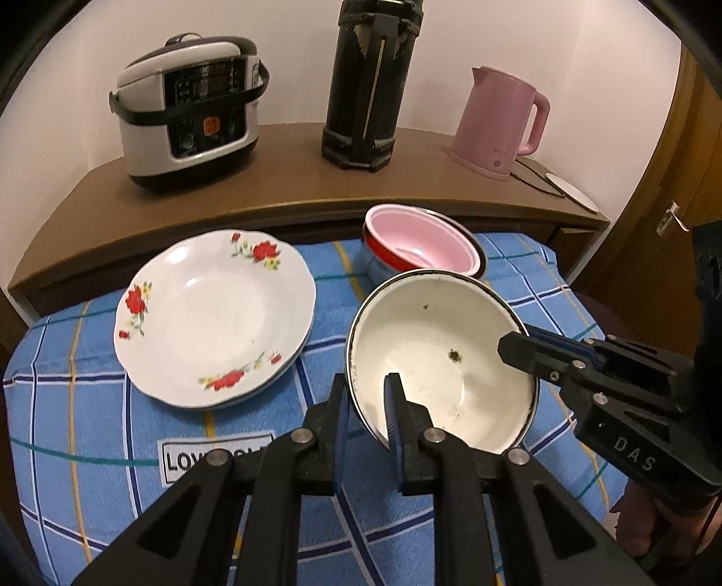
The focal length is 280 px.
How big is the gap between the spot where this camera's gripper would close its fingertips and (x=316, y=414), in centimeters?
4.1

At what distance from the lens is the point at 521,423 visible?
12.3 cm

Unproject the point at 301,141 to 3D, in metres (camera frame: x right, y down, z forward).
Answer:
(-0.104, -0.287, 0.405)

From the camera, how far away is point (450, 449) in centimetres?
7.0

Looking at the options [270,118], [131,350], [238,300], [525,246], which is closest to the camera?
[131,350]

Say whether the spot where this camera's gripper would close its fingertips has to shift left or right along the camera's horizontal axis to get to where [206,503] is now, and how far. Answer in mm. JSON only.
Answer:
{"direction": "left", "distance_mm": 37}

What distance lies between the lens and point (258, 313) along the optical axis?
0.686ft

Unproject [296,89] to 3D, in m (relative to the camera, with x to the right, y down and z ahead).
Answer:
(-0.136, -0.458, 0.429)

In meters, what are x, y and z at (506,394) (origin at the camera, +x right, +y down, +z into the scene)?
(0.084, 0.049, 0.140)

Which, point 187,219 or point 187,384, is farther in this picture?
point 187,219

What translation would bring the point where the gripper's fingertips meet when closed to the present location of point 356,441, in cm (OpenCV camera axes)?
(-0.4, 5.4, 4.3)

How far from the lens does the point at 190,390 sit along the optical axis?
0.465 feet

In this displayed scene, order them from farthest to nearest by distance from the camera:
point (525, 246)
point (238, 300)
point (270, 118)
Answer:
point (270, 118), point (525, 246), point (238, 300)

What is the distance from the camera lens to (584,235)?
53.8cm

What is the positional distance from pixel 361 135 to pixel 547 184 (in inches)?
21.19

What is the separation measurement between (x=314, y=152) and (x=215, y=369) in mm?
352

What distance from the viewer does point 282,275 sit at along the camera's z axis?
0.717 feet

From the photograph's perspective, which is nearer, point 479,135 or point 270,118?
point 479,135

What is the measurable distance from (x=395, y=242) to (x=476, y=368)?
0.475 feet

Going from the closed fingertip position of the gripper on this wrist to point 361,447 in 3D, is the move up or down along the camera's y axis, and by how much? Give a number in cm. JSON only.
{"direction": "down", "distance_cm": 5.8}

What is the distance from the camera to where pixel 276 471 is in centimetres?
6.1

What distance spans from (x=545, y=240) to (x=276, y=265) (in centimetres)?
55.4

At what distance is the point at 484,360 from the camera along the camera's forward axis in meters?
0.157

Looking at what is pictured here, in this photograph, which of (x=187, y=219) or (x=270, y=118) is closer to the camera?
(x=187, y=219)

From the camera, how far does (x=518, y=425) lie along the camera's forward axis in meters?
0.123

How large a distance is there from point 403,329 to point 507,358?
0.210 ft

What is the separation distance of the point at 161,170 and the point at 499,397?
37.9cm
